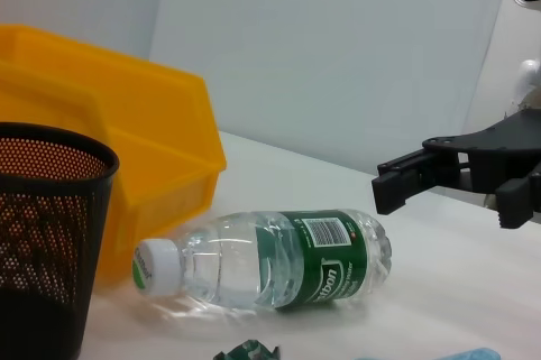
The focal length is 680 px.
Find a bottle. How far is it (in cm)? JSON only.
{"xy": [255, 259], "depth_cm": 41.8}
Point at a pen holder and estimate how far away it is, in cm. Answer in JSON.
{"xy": [25, 187], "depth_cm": 29.8}
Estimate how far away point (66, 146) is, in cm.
37.1
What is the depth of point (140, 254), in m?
0.403
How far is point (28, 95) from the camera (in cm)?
43.6
